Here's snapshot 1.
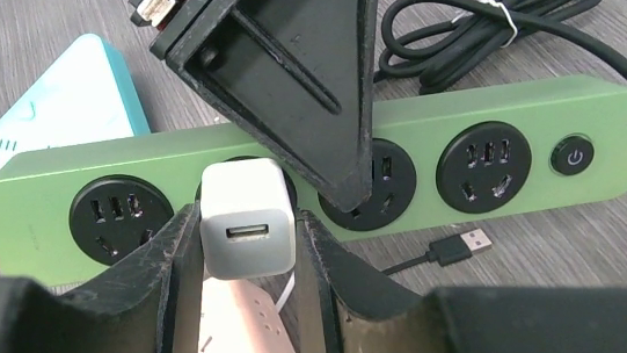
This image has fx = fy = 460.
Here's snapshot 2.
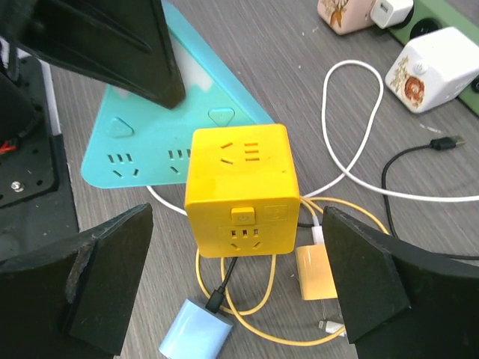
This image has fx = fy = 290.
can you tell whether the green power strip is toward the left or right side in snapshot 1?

left

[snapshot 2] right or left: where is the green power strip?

right

